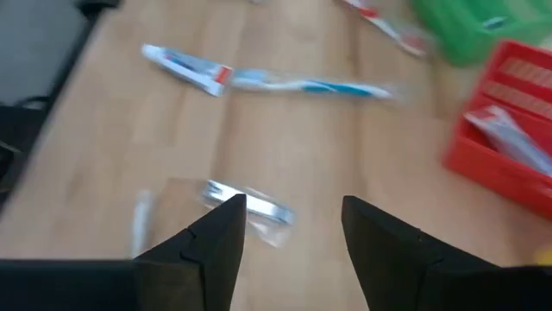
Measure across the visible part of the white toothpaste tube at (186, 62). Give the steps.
Real size ≈ 2.9 cm
Edge pixels: (181, 78), (189, 54)
Size in the image = √((189 - 181)² + (78 - 54)²) = 25 px
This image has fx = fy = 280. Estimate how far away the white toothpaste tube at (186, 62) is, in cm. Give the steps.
Distance from the camera = focal length × real size / size in the image = 280 × 2.9 / 25 = 32.5 cm
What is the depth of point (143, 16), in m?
0.363
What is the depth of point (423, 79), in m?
0.286
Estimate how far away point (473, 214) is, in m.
0.227
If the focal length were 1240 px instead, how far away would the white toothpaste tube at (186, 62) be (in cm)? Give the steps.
Distance from the camera = focal length × real size / size in the image = 1240 × 2.9 / 25 = 143.8 cm
